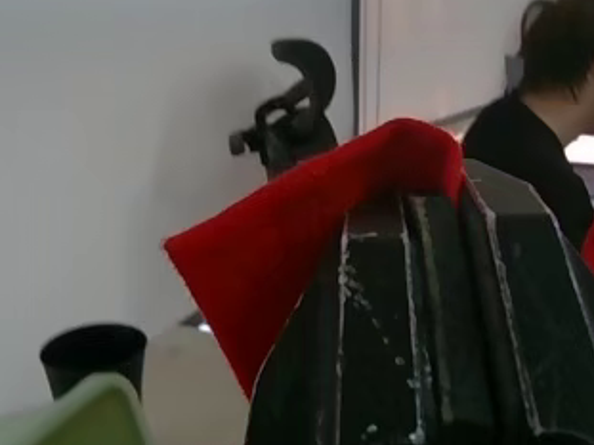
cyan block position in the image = no cyan block in view
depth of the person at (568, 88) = 100.5 cm
